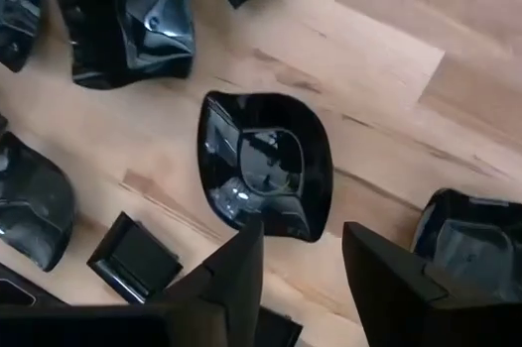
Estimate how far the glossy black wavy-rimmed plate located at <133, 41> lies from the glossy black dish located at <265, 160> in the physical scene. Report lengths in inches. Looks like 4.6 in.
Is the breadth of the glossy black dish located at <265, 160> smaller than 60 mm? Nope.
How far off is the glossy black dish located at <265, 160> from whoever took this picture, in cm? I'd estimate 19.5 cm.
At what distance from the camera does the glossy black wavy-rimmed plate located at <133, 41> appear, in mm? I'd estimate 208 mm.
